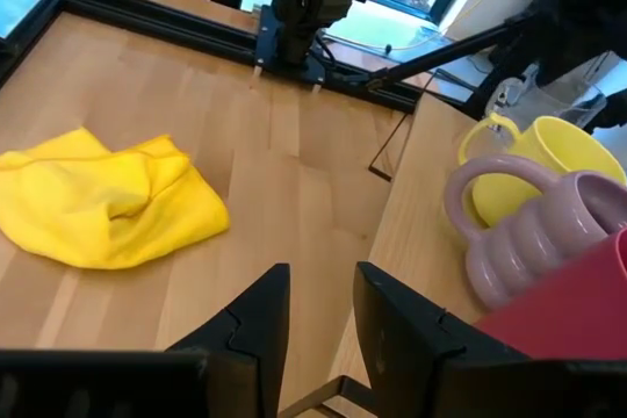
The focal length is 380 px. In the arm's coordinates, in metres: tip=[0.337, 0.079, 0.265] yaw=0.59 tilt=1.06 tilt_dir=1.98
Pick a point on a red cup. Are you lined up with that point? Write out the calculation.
Red cup: pixel (582, 317)
Spot straight below the gripper: below the picture
Offset right in the picture ≈ 0.145 m
Offset up in the picture ≈ 0.019 m
Picture right, in the arm's axes = (cos(yaw), sin(yaw)) = (cos(0.59), sin(0.59)) = (0.831, 0.556)
Picture up, in the arm's axes = (-sin(yaw), cos(yaw)) = (-0.556, 0.831)
Move = offset right * picture right + offset up * picture up = 0.145 * (0.831, 0.556) + 0.019 * (-0.556, 0.831) = (0.110, 0.096) m
Goal = tip + move = (0.337, 0.079) + (0.110, 0.096) = (0.447, 0.175) m
Length of the move = sqrt(0.110^2 + 0.096^2) = 0.146 m
Lined up (within 0.02 m)? 0.146 >= 0.02, so no
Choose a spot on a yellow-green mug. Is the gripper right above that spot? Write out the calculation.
Yellow-green mug: pixel (569, 150)
Spot straight below the gripper: below the picture
Offset right in the picture ≈ 0.271 m
Offset up in the picture ≈ 0.200 m
Picture right, in the arm's axes = (cos(yaw), sin(yaw)) = (cos(0.59), sin(0.59)) = (0.831, 0.556)
Picture up, in the arm's axes = (-sin(yaw), cos(yaw)) = (-0.556, 0.831)
Move = offset right * picture right + offset up * picture up = 0.271 * (0.831, 0.556) + 0.200 * (-0.556, 0.831) = (0.114, 0.317) m
Goal = tip + move = (0.337, 0.079) + (0.114, 0.317) = (0.451, 0.396) m
Length of the move = sqrt(0.114^2 + 0.317^2) = 0.337 m
Lined up (within 0.02 m)? 0.337 >= 0.02, so no
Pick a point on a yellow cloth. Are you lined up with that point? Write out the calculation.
Yellow cloth: pixel (100, 209)
Spot straight below the gripper: below the picture
Offset right in the picture ≈ -0.123 m
Offset up in the picture ≈ 0.162 m
Picture right, in the arm's axes = (cos(yaw), sin(yaw)) = (cos(0.59), sin(0.59)) = (0.831, 0.556)
Picture up, in the arm's axes = (-sin(yaw), cos(yaw)) = (-0.556, 0.831)
Move = offset right * picture right + offset up * picture up = -0.123 * (0.831, 0.556) + 0.162 * (-0.556, 0.831) = (-0.192, 0.066) m
Goal = tip + move = (0.337, 0.079) + (-0.192, 0.066) = (0.145, 0.145) m
Length of the move = sqrt((-0.192)^2 + 0.066^2) = 0.203 m
Lined up (within 0.02 m)? 0.203 >= 0.02, so no
